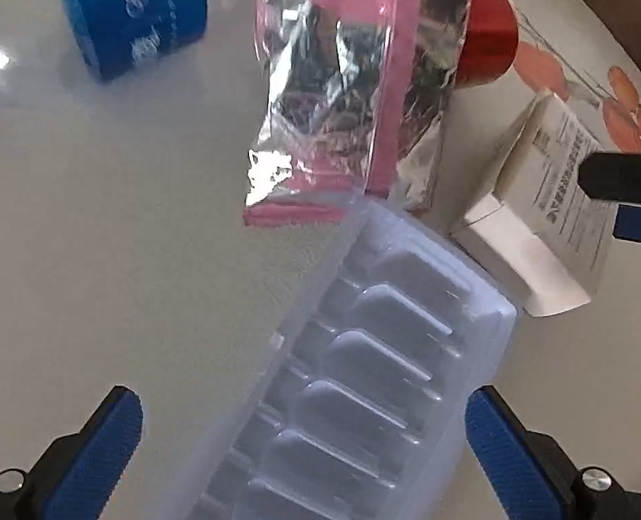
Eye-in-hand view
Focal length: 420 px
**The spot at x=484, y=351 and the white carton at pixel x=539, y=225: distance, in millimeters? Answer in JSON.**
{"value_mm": 54}

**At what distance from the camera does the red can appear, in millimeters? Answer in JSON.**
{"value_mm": 155}

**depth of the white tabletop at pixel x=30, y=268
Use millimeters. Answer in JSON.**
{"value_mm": 118}

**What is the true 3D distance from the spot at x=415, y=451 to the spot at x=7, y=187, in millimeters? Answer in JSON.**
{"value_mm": 181}

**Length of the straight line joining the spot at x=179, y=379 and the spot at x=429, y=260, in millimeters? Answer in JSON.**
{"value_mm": 100}

